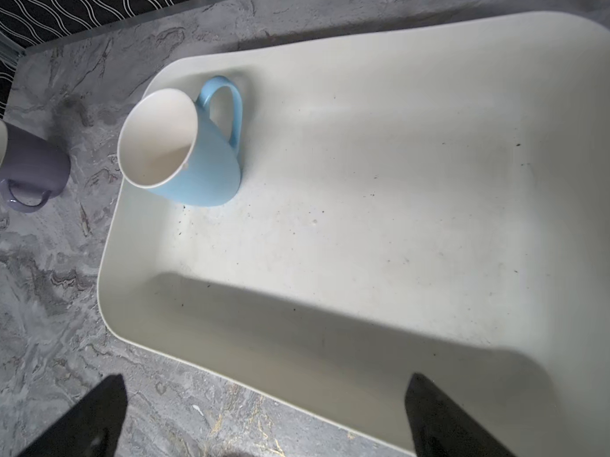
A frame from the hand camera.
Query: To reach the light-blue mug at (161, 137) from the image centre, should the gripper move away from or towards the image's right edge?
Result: away from
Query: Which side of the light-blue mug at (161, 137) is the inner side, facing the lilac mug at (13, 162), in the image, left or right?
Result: left
